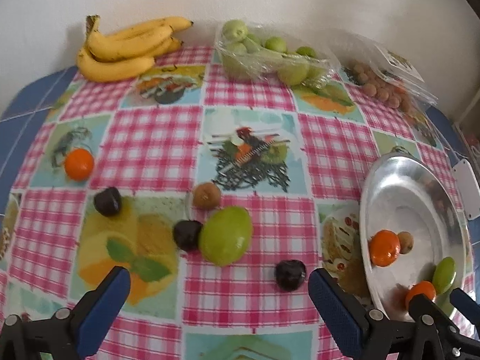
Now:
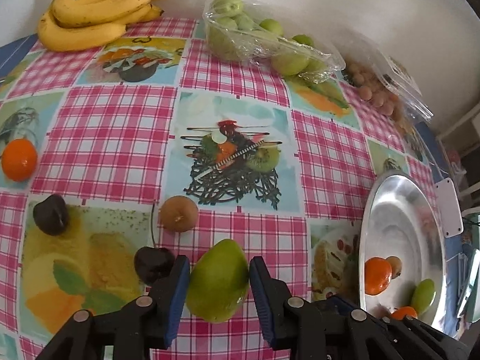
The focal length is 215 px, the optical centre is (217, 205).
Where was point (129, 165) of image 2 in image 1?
[168, 166]
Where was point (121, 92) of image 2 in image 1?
[157, 112]
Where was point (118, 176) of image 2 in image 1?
[159, 173]
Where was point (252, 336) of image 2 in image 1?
[269, 297]
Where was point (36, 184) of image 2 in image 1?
[94, 182]
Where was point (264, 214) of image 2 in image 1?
[276, 196]
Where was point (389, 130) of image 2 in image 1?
[397, 121]
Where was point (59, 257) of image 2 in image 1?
[111, 234]
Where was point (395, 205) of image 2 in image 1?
[405, 188]
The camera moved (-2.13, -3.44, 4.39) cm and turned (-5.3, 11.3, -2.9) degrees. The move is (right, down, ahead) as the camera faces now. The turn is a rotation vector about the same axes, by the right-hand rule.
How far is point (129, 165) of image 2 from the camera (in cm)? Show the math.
In image 1: (168, 166)
Lens distortion: too large to triangulate
Depth ≈ 16.4 cm
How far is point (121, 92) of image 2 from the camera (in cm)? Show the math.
In image 1: (157, 112)
Lens distortion: too large to triangulate
Depth ≈ 18.3 cm
